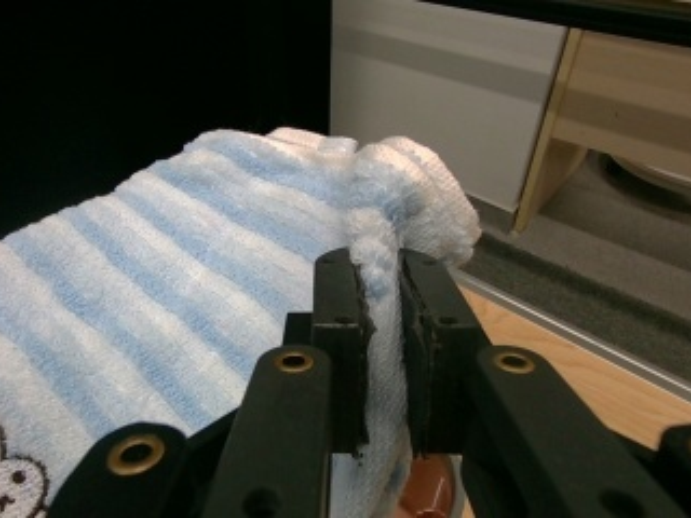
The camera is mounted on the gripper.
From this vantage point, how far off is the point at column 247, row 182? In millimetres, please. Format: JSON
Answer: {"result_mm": 160}
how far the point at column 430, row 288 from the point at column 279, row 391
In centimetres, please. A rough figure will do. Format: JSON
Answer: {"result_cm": 4}
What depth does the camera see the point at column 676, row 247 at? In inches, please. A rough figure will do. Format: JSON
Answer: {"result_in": 54}
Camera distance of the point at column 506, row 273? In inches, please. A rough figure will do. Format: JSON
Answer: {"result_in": 52}
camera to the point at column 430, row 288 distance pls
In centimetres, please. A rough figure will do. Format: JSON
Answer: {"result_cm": 9}
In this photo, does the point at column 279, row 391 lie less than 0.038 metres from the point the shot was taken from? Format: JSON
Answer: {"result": false}
